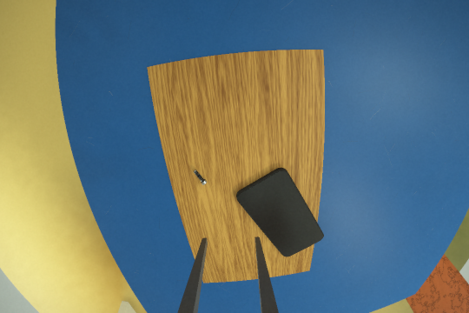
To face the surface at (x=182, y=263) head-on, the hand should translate 3.8 inches to the left and 7.8 inches down.
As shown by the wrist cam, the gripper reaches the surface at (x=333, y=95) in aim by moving up.
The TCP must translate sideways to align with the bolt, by 1.7 inches to the left.
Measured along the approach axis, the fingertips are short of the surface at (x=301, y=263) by 6.1 inches.
